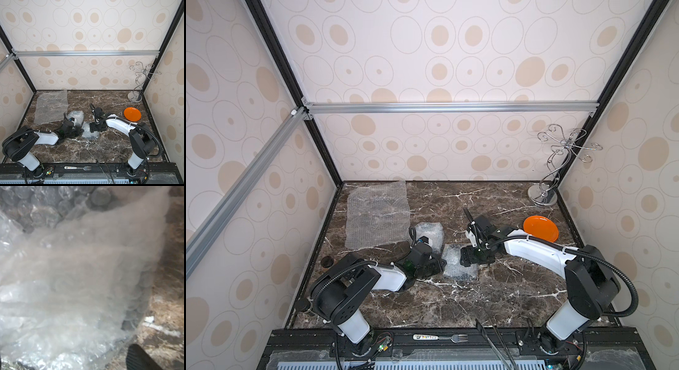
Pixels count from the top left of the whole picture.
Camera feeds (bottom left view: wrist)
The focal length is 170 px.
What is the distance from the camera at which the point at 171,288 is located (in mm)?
138

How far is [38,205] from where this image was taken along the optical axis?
92 mm

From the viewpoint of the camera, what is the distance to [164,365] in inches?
6.25

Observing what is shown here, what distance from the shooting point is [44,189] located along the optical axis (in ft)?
0.286

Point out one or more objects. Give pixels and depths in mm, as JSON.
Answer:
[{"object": "dark grey plate", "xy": [31, 193], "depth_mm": 88}]

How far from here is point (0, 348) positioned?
110 millimetres

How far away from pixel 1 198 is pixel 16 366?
6.50 inches

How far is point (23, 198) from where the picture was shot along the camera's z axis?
0.089m

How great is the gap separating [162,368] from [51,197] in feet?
0.498

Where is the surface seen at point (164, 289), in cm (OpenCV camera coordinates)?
(5.2, 0.7, 13.8)

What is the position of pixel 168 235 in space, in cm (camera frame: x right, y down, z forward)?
(5.2, -2.8, 12.5)

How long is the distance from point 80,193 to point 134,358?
0.085 metres

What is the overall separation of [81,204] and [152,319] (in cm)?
10.1

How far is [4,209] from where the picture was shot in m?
0.090

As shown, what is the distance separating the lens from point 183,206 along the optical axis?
0.389 ft
